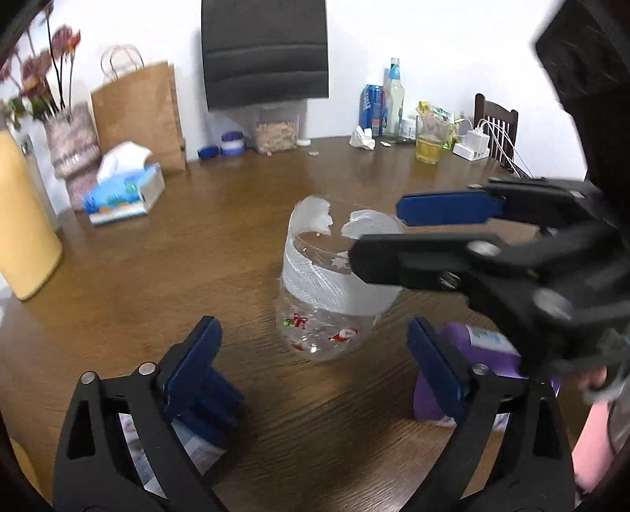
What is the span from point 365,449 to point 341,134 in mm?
701

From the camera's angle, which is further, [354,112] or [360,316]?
[354,112]

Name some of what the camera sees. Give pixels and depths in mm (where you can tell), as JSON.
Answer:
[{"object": "brown table", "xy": [197, 244], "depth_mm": 255}, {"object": "clear plastic cup", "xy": [327, 292]}, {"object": "purple box", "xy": [458, 338], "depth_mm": 106}]

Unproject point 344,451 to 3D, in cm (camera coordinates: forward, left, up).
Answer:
(10.9, -1.8, -11.8)

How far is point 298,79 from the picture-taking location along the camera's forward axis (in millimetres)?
393

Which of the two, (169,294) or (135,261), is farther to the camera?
(135,261)

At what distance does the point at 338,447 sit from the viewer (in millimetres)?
111

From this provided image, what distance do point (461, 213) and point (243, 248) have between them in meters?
0.207

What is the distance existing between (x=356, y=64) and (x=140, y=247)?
2.189 ft

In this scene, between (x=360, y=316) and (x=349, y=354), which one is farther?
(x=349, y=354)

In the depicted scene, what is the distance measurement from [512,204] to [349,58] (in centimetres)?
63.8

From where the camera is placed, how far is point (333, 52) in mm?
468

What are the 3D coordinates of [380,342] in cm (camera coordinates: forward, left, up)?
(17.1, -5.0, -6.6)

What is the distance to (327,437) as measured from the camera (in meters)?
0.117

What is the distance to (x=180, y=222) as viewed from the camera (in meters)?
0.290

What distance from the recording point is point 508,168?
1.875 feet

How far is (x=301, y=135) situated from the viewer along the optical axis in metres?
0.596

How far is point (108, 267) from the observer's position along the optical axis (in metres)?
0.224
